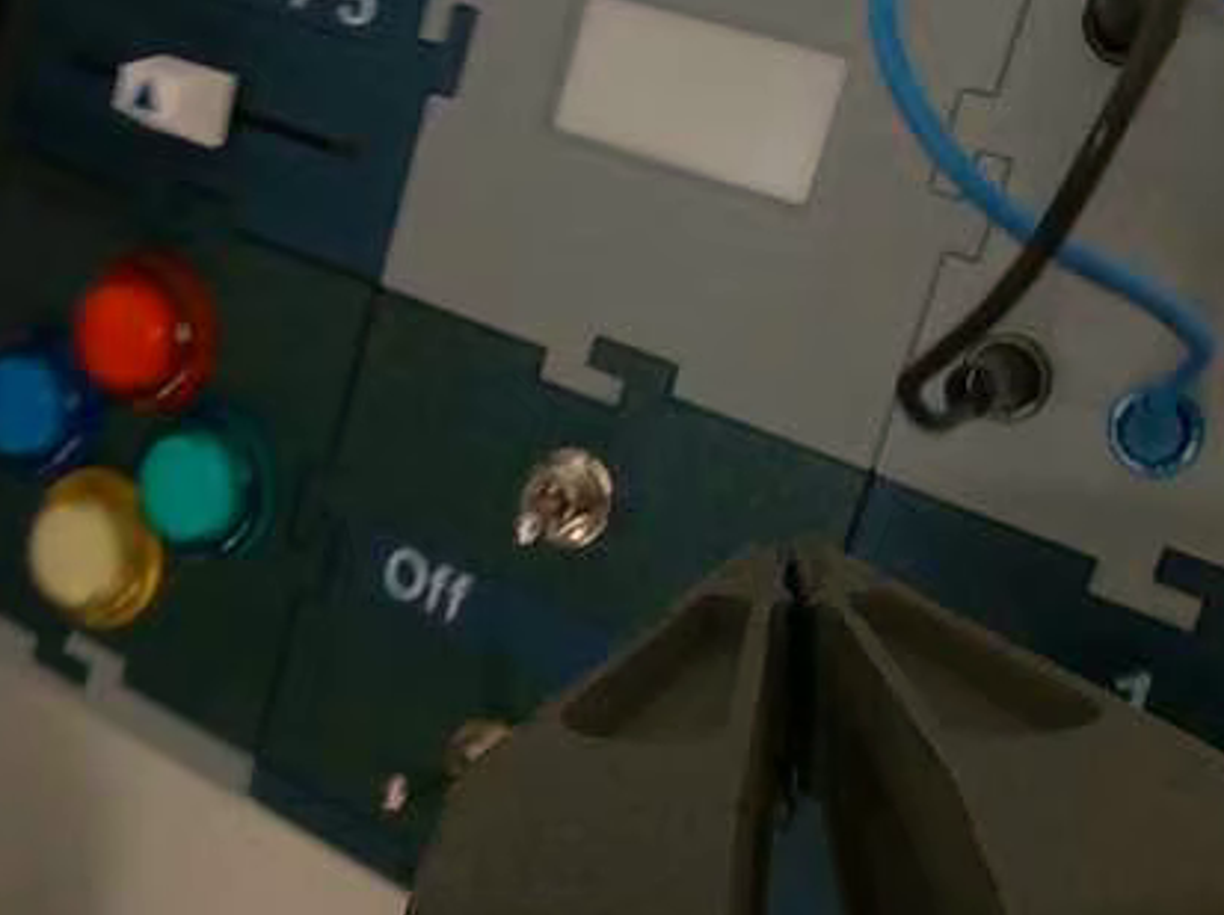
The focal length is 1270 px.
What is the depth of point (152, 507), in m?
0.245
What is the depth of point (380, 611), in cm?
23.8
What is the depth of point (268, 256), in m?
0.243
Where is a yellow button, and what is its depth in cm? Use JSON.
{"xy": [93, 546], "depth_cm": 25.4}
